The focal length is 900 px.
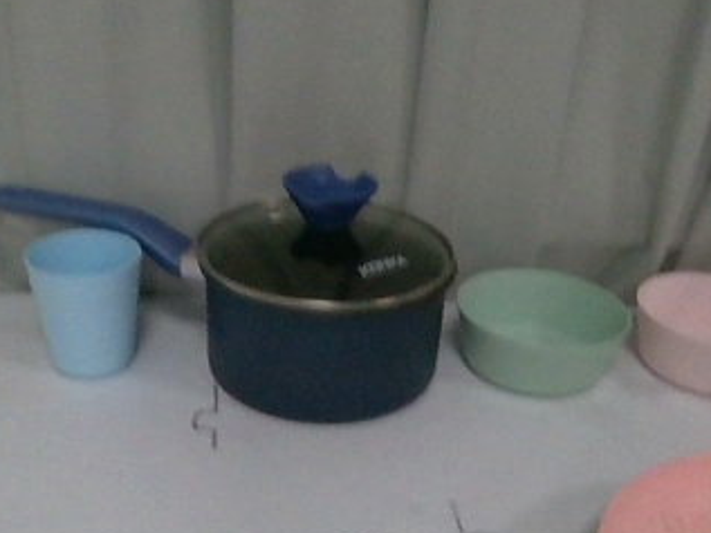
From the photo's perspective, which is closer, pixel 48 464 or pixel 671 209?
pixel 48 464

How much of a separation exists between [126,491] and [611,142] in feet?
1.375

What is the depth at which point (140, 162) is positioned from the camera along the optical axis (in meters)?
0.632

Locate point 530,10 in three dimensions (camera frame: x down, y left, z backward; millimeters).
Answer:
(-161, -109, -599)

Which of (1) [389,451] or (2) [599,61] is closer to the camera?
(1) [389,451]

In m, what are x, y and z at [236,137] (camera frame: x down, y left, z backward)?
(-0.088, 0.083, -0.625)

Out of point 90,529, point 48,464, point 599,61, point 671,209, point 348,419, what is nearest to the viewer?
point 90,529

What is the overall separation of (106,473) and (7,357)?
15.8 cm

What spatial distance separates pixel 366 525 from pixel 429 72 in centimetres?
29.8

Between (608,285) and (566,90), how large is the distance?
179 millimetres

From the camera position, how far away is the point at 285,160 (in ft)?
2.092

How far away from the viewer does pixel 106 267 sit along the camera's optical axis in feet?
1.995

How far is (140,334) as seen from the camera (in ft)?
2.168

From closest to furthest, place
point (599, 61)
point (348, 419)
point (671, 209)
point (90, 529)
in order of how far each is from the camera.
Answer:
point (90, 529) → point (348, 419) → point (599, 61) → point (671, 209)

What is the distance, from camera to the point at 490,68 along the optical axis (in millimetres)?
616

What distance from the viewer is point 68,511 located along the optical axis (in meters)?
0.477

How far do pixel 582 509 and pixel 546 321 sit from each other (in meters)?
0.205

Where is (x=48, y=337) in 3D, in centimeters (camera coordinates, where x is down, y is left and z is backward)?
(4.7, 20.8, -58.7)

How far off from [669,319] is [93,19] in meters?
0.468

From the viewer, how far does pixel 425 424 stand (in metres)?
0.584

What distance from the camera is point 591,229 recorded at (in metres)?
0.706

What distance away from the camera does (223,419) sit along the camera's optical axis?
56.8 centimetres
